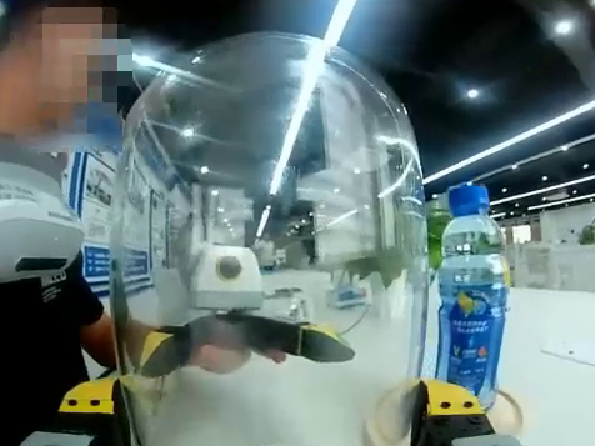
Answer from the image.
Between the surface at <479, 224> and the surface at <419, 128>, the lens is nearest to the surface at <479, 224>.
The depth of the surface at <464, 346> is 162 millimeters.
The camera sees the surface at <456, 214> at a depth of 198 millimeters.
